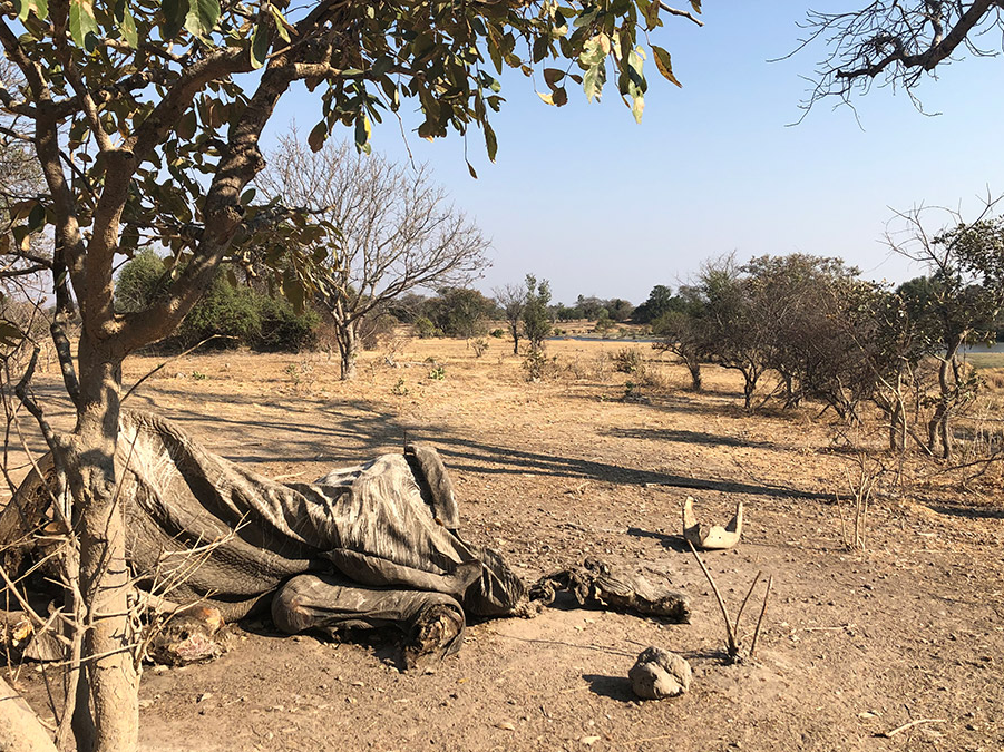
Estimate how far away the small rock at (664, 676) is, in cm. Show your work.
Endpoints: (628, 673), (692, 673)
True size ~ 30.2 cm
Apparent size = 692 - 628 = 64 px
Focal length ~ 710 px
Distance from the camera = focal length * true size / apparent size = 710 * 30.2 / 64 = 335.0 cm
